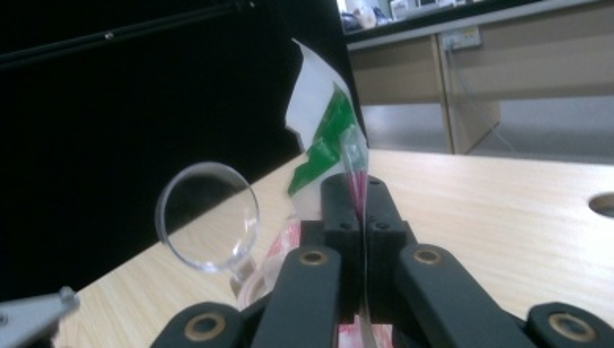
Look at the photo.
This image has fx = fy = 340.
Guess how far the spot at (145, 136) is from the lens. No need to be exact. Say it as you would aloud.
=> Ninety-four centimetres.
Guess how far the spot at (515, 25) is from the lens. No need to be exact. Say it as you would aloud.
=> One hundred thirty-seven centimetres.
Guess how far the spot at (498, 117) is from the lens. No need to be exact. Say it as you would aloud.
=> One hundred ninety-eight centimetres.
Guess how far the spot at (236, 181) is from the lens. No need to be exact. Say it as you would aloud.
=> Twenty-eight centimetres.
